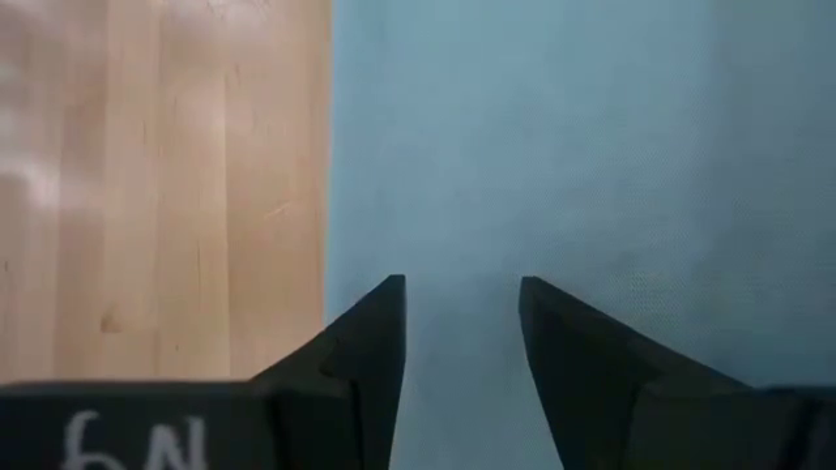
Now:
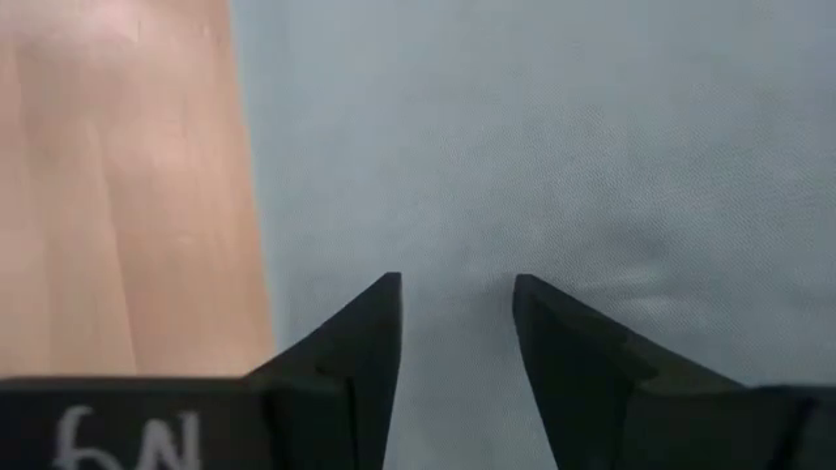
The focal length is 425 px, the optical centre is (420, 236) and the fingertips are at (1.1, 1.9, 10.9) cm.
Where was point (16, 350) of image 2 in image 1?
[122, 309]
